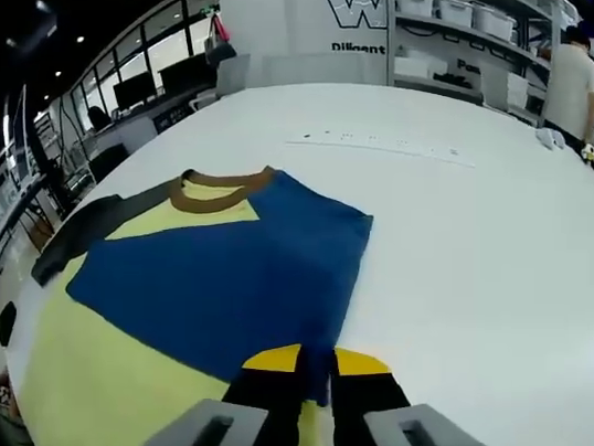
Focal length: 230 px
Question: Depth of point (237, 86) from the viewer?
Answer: 175.6 cm

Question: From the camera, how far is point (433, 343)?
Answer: 10.8 cm

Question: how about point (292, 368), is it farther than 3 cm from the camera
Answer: yes

